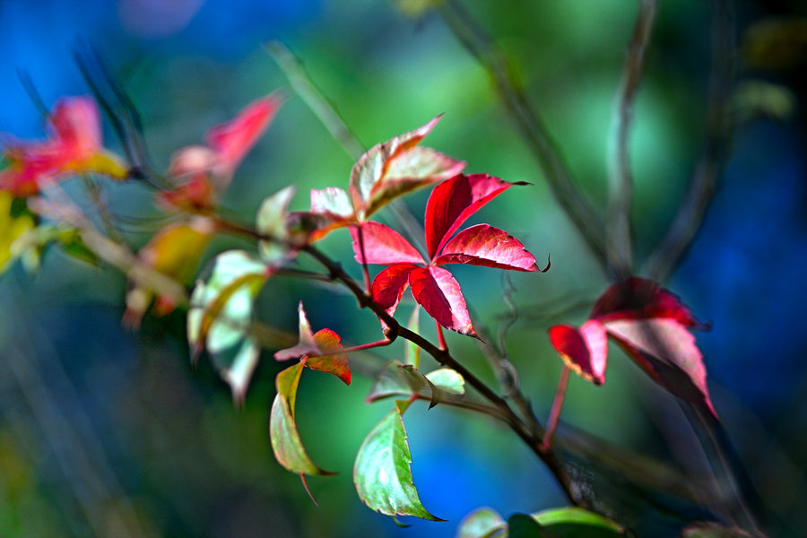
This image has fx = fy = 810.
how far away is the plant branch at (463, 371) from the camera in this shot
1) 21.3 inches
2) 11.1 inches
2)
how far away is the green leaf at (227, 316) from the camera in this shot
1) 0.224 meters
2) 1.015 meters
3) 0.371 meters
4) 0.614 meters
3)
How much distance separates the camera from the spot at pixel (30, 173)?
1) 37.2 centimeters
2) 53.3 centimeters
1)
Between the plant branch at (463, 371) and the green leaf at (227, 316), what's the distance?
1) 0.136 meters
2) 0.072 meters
1)
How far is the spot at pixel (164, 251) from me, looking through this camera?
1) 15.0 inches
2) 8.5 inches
1)
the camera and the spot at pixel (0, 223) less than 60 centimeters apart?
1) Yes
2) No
1)
